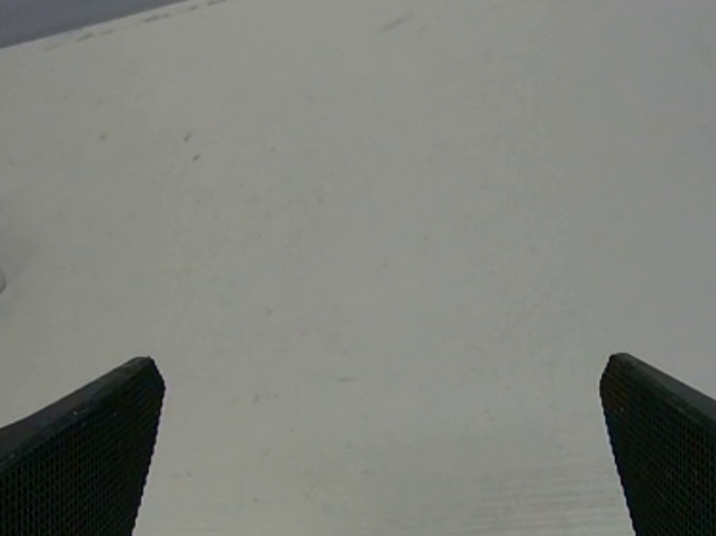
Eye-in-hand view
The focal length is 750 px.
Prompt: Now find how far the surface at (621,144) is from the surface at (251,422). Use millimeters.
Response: ~318 mm

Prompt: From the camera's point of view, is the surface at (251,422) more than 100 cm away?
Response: no

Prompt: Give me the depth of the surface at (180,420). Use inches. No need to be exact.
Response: ~20 in

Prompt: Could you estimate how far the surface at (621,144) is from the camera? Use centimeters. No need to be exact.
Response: ~52 cm

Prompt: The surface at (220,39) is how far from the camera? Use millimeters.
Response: ~705 mm

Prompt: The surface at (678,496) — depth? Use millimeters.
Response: ~112 mm

